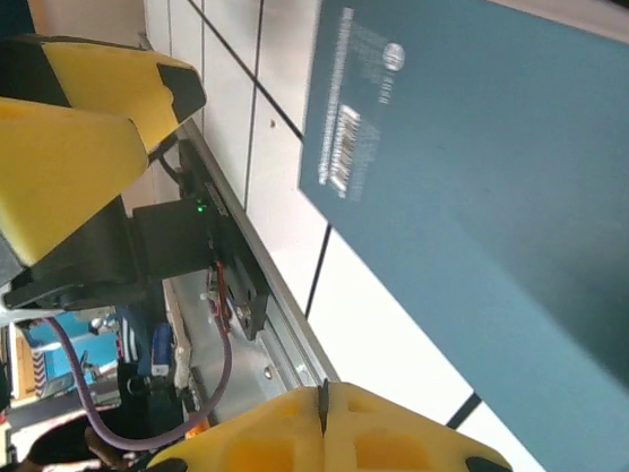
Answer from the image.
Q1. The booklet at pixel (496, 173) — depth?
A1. 108 millimeters

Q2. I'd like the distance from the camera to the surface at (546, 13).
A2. 101 millimeters

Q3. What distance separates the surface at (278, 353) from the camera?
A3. 315 millimeters

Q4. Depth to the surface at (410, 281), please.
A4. 144 millimeters

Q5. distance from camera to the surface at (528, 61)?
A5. 95 millimeters

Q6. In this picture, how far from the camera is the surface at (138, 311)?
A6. 745 millimeters

